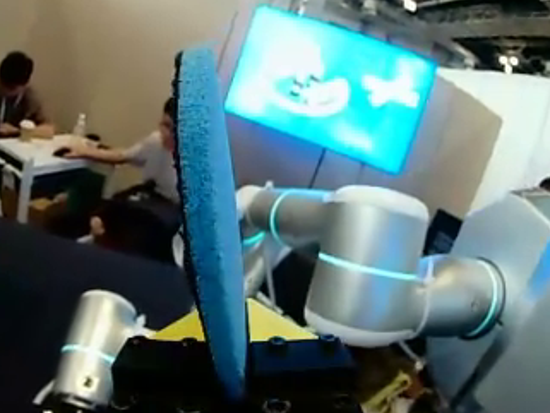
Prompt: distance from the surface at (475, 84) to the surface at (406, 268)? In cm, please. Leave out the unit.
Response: 350.3

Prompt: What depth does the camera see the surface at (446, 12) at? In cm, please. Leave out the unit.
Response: 584.3

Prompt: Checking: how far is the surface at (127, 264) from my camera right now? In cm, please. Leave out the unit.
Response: 103.1

